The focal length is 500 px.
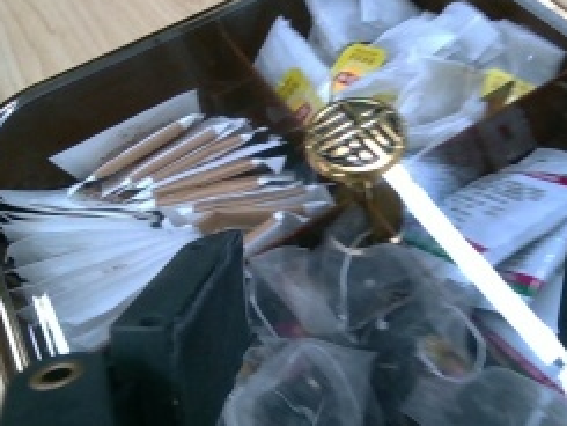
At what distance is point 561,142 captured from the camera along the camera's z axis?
0.754ft

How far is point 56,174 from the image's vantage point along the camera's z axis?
24.1cm

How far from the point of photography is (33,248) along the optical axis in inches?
7.84

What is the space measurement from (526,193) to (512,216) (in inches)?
0.64

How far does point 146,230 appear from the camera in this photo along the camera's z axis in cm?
19.5

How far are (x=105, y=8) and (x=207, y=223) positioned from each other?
25.4 cm

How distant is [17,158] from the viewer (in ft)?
0.770

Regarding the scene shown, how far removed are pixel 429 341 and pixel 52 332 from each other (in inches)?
4.85

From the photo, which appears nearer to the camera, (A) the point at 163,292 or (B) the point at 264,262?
(A) the point at 163,292

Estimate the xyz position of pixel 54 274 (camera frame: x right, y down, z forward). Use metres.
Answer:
(-0.080, 0.022, 0.191)

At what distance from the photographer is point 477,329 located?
0.148m

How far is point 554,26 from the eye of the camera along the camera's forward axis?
0.708 feet

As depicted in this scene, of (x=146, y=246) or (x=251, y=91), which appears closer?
(x=146, y=246)

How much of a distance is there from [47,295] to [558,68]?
0.755 ft

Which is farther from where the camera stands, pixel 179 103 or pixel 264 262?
pixel 179 103

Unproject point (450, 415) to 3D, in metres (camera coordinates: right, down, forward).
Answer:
(0.047, 0.058, 0.137)

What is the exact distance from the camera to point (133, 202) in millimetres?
219

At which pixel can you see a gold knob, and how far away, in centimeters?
(355, 140), 15.9 centimeters
